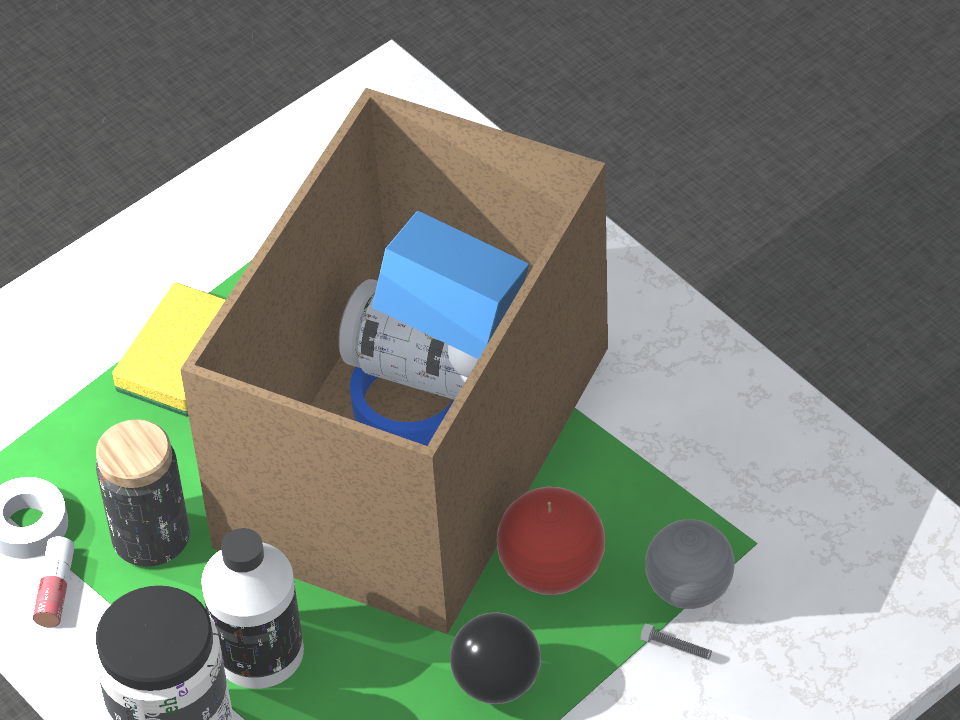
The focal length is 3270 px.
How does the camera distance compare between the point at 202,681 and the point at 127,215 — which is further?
the point at 127,215

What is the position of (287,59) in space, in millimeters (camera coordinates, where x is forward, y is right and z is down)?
(3720, -219, -342)

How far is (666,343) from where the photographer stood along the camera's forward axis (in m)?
2.62

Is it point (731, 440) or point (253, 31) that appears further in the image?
point (253, 31)

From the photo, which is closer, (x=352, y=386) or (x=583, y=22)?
(x=352, y=386)

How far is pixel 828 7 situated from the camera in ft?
12.26

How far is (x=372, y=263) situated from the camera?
2618mm

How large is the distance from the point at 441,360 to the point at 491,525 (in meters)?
0.13

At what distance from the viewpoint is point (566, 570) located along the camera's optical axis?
2.42m

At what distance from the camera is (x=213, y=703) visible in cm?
231.8

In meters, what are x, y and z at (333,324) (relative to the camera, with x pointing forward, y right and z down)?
(2.579, -0.116, -0.028)

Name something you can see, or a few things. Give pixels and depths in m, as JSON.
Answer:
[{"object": "sponge", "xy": [166, 348], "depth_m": 2.602}]

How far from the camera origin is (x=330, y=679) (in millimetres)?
2428

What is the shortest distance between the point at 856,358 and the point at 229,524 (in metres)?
1.12

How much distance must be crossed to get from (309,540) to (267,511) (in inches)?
1.50

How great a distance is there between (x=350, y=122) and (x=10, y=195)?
1202mm

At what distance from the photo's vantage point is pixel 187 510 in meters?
2.53

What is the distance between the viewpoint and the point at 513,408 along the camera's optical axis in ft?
7.95
